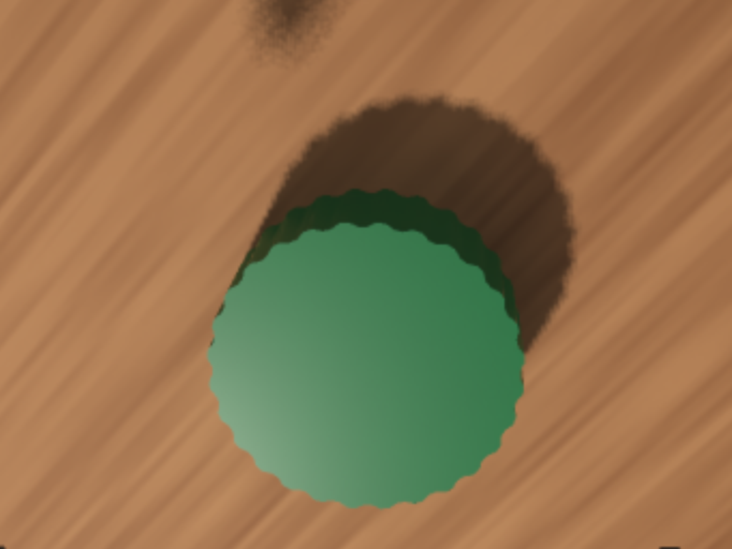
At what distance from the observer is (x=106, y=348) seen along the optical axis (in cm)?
17.4

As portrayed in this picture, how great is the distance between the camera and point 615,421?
172 millimetres

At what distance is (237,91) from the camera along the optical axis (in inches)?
6.18

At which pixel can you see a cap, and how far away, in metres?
[368,350], 0.154 metres

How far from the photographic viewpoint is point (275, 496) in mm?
182

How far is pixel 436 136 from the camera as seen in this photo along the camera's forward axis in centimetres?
15.7

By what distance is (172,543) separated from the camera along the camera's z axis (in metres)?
0.19

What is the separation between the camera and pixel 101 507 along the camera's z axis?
0.608ft

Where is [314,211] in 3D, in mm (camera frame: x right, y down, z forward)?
(-7, -9, 155)

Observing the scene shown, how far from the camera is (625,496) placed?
0.18m
